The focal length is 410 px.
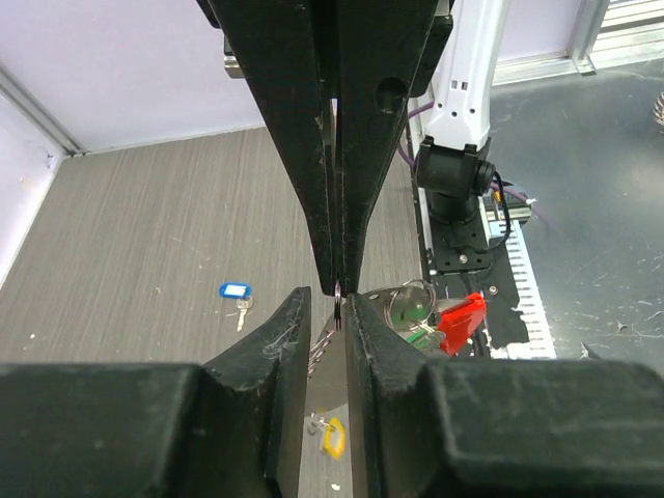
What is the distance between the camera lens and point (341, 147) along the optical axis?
111 mm

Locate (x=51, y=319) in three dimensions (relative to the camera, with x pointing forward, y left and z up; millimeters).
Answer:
(627, 439, -106)

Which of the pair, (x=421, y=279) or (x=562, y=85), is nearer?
(x=421, y=279)

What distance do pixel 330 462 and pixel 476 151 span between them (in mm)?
375

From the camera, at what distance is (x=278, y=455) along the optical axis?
6.4cm

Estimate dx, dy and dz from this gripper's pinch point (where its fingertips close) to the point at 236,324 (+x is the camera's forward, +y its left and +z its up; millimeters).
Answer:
(408, 130, -84)

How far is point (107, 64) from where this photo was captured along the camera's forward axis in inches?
28.28

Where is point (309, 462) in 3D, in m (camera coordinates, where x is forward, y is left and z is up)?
(0.449, 0.025, -0.235)

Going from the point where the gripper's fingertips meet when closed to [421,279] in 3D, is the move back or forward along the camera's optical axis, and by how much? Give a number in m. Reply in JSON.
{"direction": "forward", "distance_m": 0.386}

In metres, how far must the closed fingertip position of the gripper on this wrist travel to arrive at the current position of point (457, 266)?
0.409

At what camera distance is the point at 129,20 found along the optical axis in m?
0.651

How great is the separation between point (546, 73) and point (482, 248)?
36.9 cm

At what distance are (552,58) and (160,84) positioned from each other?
2.301 feet

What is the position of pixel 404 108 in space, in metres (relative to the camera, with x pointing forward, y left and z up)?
(0.103, -0.018, 0.036)

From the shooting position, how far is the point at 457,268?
0.523 metres

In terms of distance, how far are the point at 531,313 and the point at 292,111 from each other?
46.5 cm

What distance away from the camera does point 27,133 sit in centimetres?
78.9

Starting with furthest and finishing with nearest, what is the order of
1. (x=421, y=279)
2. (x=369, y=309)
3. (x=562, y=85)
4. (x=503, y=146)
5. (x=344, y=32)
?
(x=562, y=85) > (x=503, y=146) > (x=421, y=279) > (x=369, y=309) > (x=344, y=32)

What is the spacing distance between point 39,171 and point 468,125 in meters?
0.828

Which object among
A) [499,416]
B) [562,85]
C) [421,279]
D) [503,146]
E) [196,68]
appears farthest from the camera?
[196,68]

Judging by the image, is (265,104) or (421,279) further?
(421,279)

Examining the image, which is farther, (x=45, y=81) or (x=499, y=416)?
(x=45, y=81)

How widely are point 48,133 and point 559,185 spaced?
3.126 feet

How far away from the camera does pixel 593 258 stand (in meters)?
0.499

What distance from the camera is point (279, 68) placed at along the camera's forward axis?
93 mm

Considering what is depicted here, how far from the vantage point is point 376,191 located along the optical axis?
0.395 ft

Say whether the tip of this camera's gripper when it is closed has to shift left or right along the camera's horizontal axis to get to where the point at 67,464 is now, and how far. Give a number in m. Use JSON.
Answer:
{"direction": "left", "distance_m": 0.017}
